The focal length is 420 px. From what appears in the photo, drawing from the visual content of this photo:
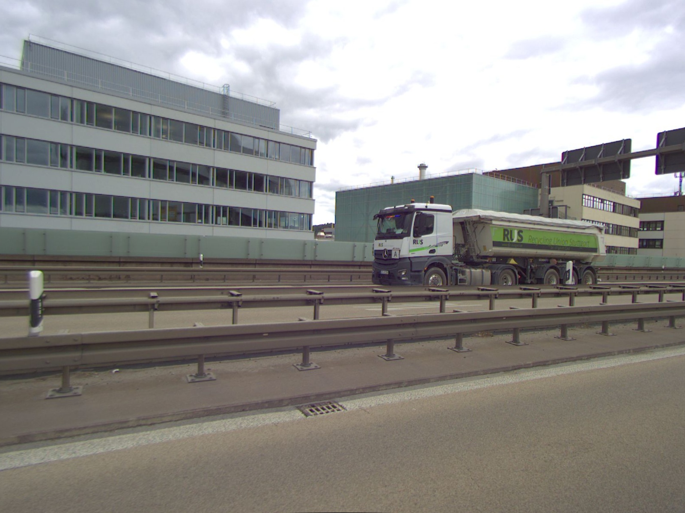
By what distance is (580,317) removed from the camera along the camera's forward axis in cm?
772

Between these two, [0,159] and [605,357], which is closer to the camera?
[605,357]

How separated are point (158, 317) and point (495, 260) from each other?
14124 millimetres

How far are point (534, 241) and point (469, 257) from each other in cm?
388

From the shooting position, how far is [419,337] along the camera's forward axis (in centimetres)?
706

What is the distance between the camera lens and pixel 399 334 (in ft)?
19.2

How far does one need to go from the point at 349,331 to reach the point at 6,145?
42.5 m

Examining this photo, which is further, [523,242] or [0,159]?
[0,159]

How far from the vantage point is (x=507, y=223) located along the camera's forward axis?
1717cm

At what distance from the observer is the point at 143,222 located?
125ft

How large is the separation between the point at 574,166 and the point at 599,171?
5.68ft

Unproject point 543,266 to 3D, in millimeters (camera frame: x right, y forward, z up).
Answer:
(9477, 19870, -442)

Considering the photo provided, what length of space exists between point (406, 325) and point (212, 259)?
15823 mm

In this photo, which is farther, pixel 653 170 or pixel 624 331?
pixel 653 170

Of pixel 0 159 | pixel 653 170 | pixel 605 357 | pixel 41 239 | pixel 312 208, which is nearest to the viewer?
pixel 605 357

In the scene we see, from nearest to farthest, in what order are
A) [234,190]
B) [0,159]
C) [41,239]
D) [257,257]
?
[41,239] < [257,257] < [0,159] < [234,190]

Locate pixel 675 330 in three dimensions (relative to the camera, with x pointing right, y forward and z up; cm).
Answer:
(707, 894, -151)

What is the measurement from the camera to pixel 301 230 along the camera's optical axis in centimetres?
4910

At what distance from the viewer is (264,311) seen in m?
9.37

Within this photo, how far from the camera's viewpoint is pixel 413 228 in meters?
16.0

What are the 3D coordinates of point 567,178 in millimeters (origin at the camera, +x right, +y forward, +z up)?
(15966, 29977, 5350)

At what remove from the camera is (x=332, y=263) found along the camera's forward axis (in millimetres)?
23004

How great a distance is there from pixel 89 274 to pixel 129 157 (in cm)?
2324
